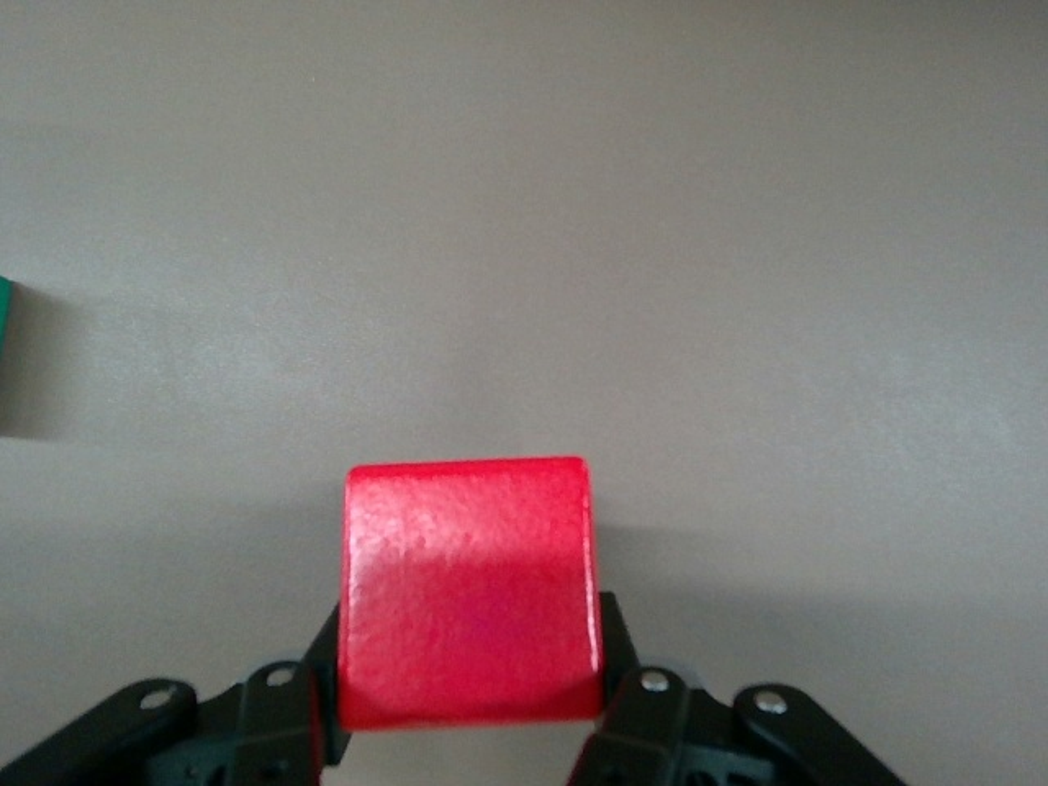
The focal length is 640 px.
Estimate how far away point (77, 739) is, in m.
0.099
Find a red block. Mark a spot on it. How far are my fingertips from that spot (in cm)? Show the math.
Where the fingertips would meet: pixel (486, 626), depth: about 16.4 cm
Red block: pixel (470, 621), depth: about 12.5 cm
Ahead = object depth - fingertip depth = 12.5 - 16.4 = -3.9 cm
Right of the fingertips: about -0.1 cm
Down from the fingertips: about -1.5 cm
Straight-line distance = sqrt(ahead^2 + right^2 + down^2) = sqrt((-3.9)^2 + (-0.1)^2 + (-1.5)^2) = 4.2 cm
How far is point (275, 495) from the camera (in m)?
0.229
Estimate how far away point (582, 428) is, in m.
0.238
